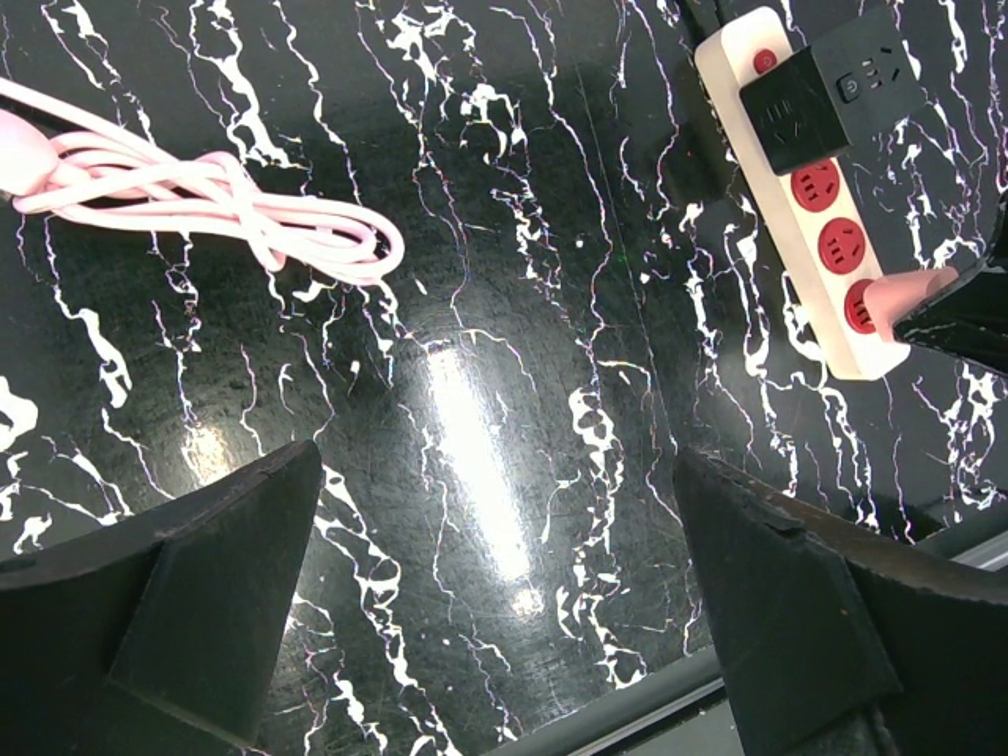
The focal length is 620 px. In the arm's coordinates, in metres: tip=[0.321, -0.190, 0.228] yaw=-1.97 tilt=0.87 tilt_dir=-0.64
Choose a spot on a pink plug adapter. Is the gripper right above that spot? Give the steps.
Pink plug adapter: at (57, 174)
Where the gripper would land: (399, 406)
Error right in the image ≈ -0.159 m
Error up in the image ≈ 0.108 m
Image right, in the arm's axes = (cos(yaw), sin(yaw)) = (cos(-1.97), sin(-1.97)) = (-0.389, -0.921)
Image up, in the arm's axes = (-sin(yaw), cos(yaw)) = (0.921, -0.389)
Move = error right * image right + error up * image up = -0.159 * (-0.389, -0.921) + 0.108 * (0.921, -0.389) = (0.161, 0.104) m
Goal = tip + move = (0.321, -0.190) + (0.161, 0.104) = (0.482, -0.086) m
Distance to move = sqrt(0.161^2 + 0.104^2) = 0.192 m
Lined up (within 0.02 m)? 0.192 >= 0.02, so no
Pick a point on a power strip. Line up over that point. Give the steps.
Power strip: at (807, 205)
Where the gripper would land: (399, 406)
Error right in the image ≈ 0.250 m
Error up in the image ≈ 0.129 m
Image right, in the arm's axes = (cos(yaw), sin(yaw)) = (cos(-1.97), sin(-1.97)) = (-0.389, -0.921)
Image up, in the arm's axes = (-sin(yaw), cos(yaw)) = (0.921, -0.389)
Move = error right * image right + error up * image up = 0.250 * (-0.389, -0.921) + 0.129 * (0.921, -0.389) = (0.022, -0.280) m
Goal = tip + move = (0.321, -0.190) + (0.022, -0.280) = (0.343, -0.470) m
Distance to move = sqrt(0.022^2 + (-0.280)^2) = 0.281 m
Lined up already (within 0.02 m)? 0.281 >= 0.02, so no
